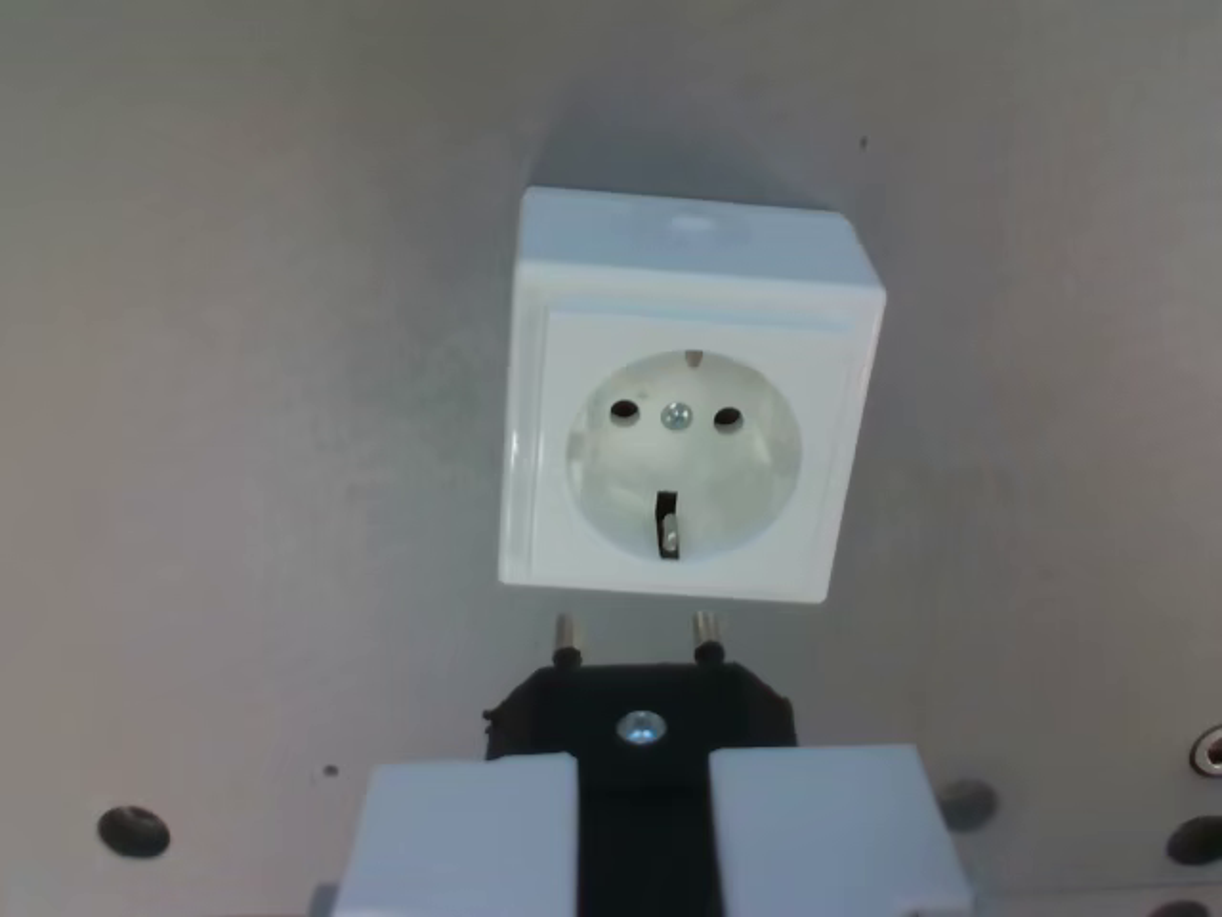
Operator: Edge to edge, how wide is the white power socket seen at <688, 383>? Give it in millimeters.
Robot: roughly 58 millimeters
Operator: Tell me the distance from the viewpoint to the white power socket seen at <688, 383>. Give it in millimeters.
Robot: roughly 204 millimeters
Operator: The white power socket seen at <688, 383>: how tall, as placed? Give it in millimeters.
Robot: roughly 52 millimeters
